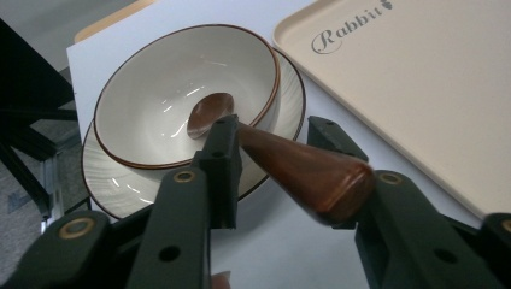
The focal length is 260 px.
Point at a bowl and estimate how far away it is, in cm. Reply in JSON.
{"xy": [211, 58], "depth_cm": 19.4}
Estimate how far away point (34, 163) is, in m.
1.295
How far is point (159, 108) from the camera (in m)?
0.206
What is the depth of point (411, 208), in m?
0.063
